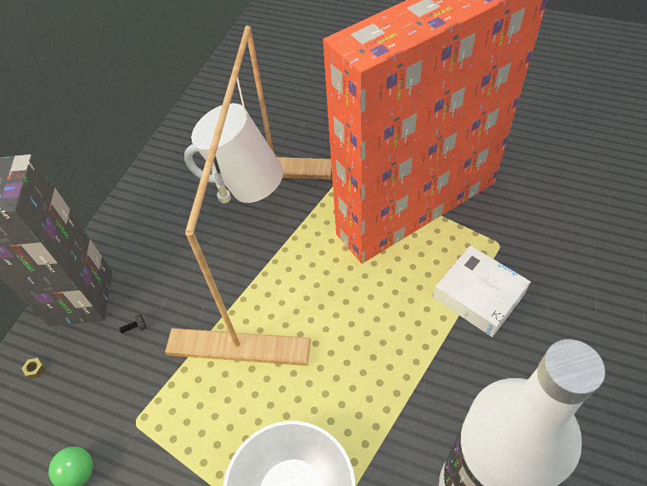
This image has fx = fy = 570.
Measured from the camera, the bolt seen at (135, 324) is 656 millimeters away.
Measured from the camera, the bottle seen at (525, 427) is 349 millimeters away.
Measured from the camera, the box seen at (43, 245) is 545 millimeters away.
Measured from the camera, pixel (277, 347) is 628 millimeters away.
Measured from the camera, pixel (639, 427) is 571 millimeters away.
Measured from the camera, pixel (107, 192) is 1698 millimeters away.
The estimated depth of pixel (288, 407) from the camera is 602 millimeters.
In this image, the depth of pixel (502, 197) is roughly 745 millimeters.
